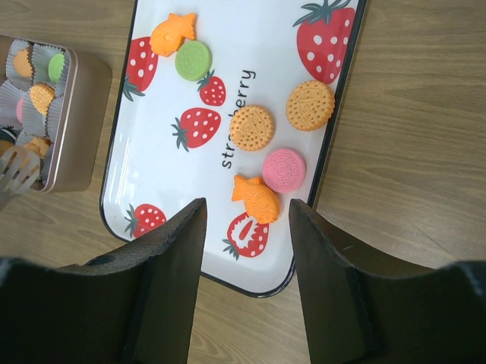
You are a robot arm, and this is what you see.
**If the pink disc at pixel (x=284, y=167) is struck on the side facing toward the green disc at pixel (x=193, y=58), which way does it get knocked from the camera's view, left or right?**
right

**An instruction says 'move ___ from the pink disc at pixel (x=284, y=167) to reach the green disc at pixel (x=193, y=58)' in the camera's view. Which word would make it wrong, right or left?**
right

